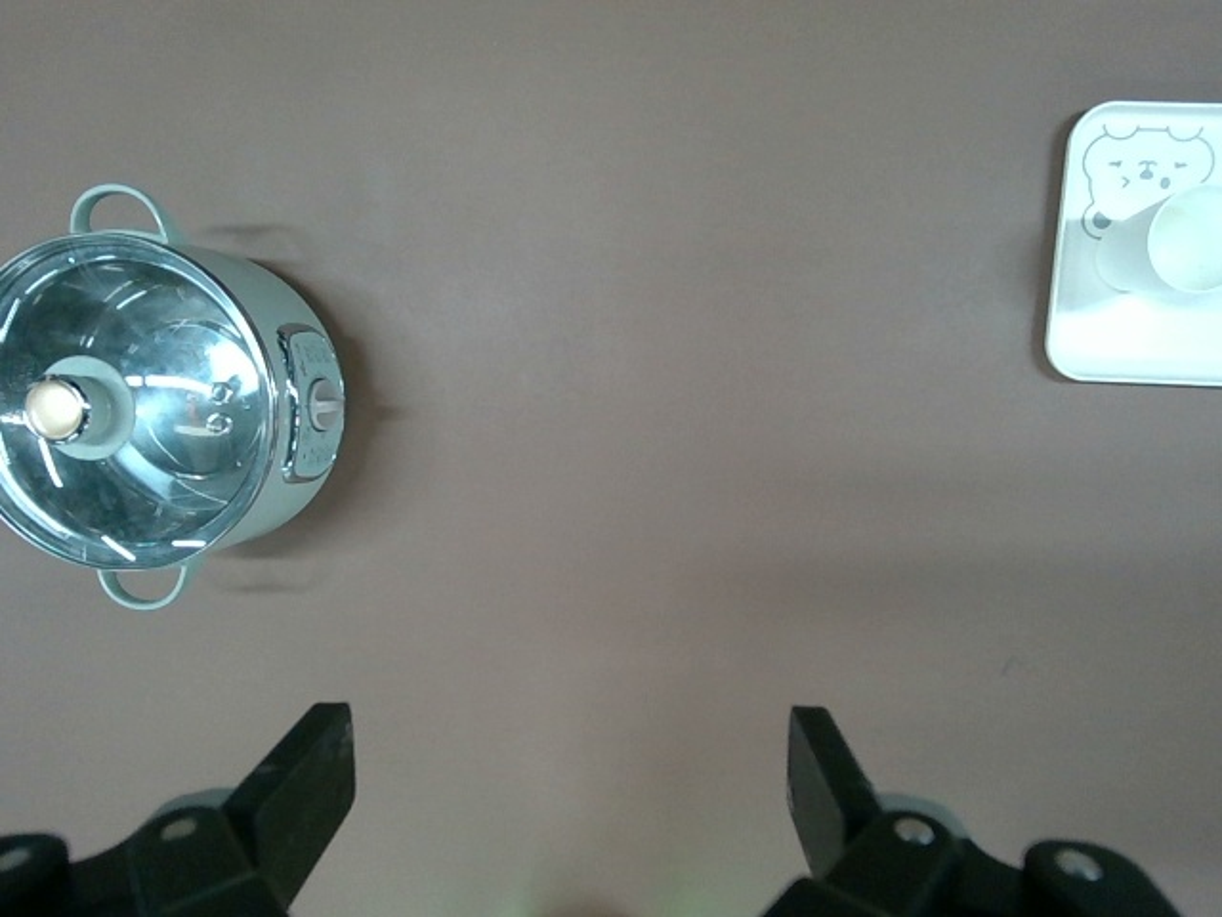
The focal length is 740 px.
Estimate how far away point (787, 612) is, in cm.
65.6
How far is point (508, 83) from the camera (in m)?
0.611
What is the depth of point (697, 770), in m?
0.678
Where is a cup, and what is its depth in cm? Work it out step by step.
Pixel: (1165, 249)
Opposite edges: (1158, 203), (1158, 293)
Apparent span = 293 - 203 = 90 px
Physical span ~ 6.4 cm
Depth = focal length * physical span / apparent span = 740 * 6.4 / 90 = 52.6 cm
